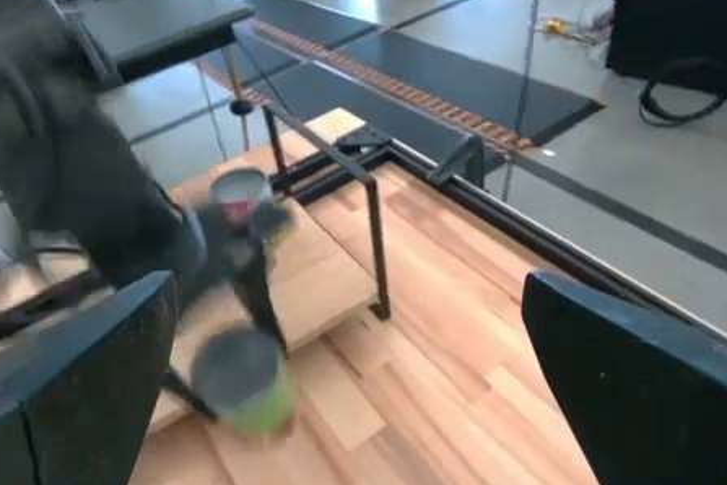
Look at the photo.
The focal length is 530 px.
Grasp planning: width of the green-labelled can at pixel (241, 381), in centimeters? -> Best guess: 5.7 cm.
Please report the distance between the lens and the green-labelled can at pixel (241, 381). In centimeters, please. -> 34.6 cm.
